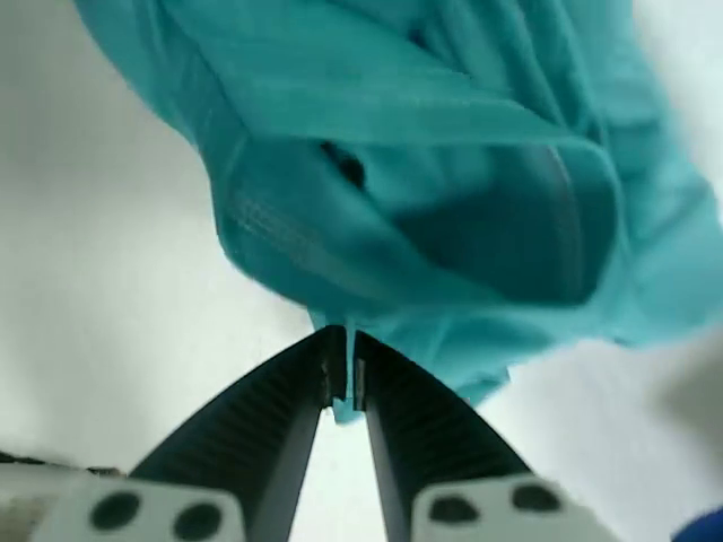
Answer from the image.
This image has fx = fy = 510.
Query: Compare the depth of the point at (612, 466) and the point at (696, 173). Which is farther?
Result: point at (612, 466)
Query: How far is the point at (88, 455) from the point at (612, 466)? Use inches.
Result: 8.6
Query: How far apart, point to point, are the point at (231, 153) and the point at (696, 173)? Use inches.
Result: 5.0
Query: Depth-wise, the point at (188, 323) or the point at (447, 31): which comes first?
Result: point at (447, 31)
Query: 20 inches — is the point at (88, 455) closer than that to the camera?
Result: yes
